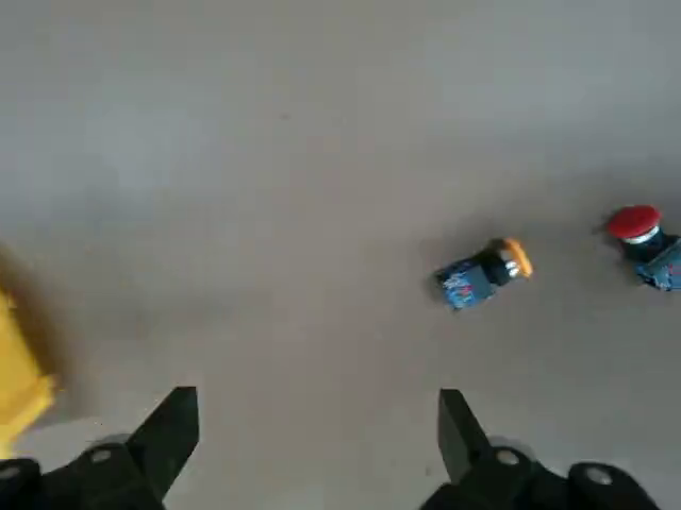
distance camera to point (215, 468): 45 cm.
point (402, 71) or point (399, 366) farther away: Point (399, 366).
measured depth of point (467, 310): 40 cm.
point (607, 414) / point (215, 468) distance: 42 cm.
